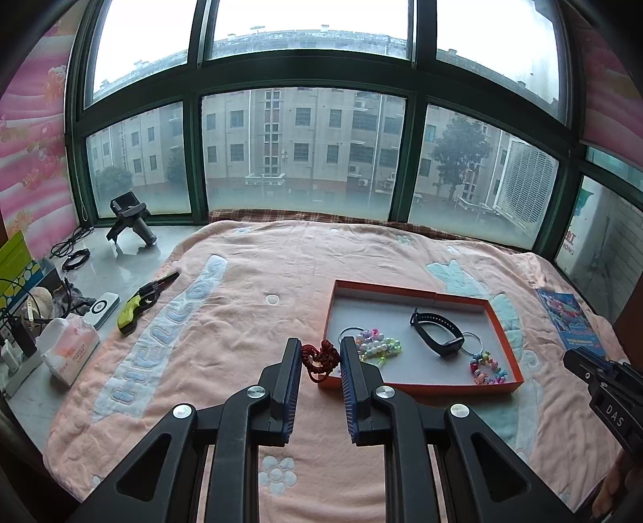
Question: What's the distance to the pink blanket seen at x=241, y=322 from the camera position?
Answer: I'd say 0.363 m.

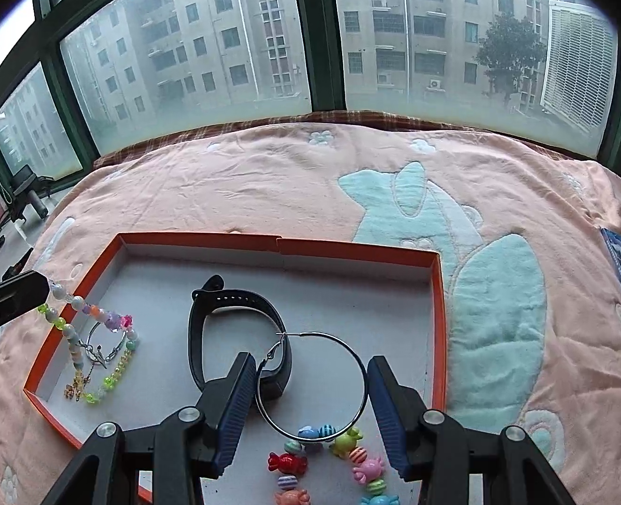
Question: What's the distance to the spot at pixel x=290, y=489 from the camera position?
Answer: I'd say 0.108 m.

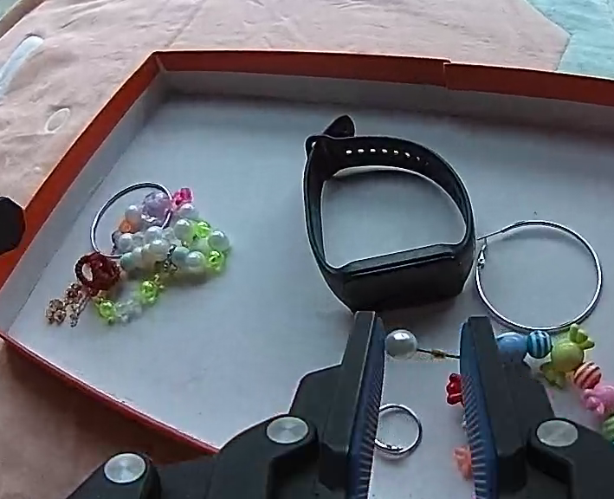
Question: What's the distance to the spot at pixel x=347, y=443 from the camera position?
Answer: I'd say 0.082 m.

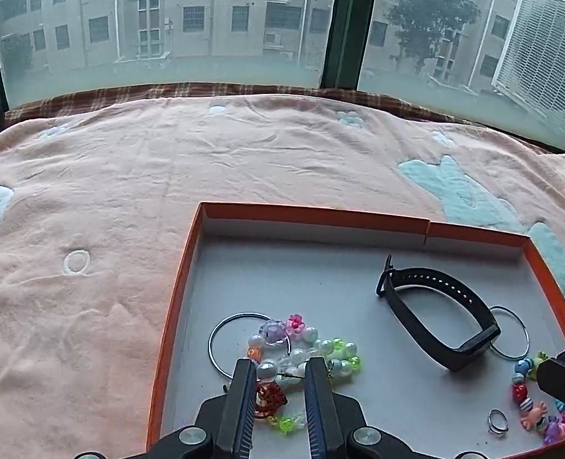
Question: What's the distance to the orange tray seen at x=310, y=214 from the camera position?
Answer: I'd say 0.266 m.

